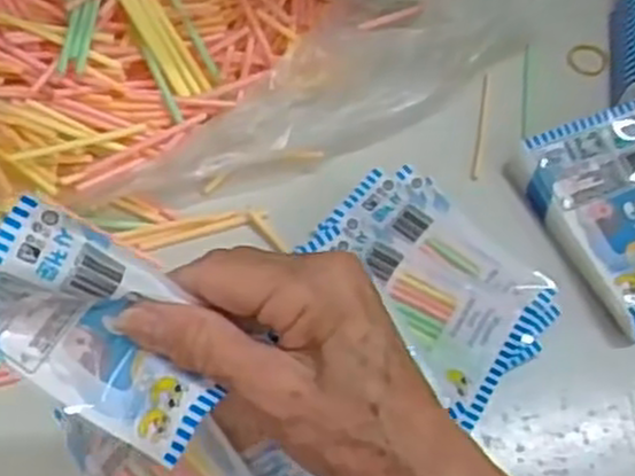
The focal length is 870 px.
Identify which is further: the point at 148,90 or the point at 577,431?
the point at 148,90

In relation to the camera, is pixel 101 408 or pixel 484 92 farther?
pixel 484 92

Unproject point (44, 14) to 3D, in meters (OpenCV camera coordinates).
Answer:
(-0.133, -0.109, 0.429)

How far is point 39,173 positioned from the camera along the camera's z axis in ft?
1.349

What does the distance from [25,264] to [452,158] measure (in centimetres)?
24.6

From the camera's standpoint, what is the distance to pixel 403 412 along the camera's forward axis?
0.267 metres

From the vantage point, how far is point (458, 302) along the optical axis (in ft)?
1.268

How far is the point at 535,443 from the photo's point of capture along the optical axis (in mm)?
384

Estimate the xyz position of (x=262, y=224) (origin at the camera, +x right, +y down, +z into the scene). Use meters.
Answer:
(-0.027, -0.007, 0.427)

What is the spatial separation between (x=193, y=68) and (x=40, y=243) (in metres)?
0.191

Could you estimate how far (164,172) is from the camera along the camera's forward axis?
0.412 m

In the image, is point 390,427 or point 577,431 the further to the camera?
point 577,431

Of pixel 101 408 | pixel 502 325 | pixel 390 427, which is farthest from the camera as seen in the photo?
pixel 502 325

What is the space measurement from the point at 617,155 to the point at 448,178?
84 mm

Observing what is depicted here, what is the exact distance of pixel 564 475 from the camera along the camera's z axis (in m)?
0.378

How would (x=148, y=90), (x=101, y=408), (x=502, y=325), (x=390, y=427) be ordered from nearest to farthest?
1. (x=390, y=427)
2. (x=101, y=408)
3. (x=502, y=325)
4. (x=148, y=90)

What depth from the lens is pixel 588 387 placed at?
1.285 feet

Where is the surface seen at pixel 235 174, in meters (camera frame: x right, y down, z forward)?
(-0.041, -0.032, 0.438)

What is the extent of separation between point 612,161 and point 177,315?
0.828 feet

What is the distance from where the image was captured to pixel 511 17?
1.472ft

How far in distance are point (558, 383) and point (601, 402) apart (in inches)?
0.80

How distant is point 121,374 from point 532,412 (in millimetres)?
189

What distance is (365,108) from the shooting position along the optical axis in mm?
429
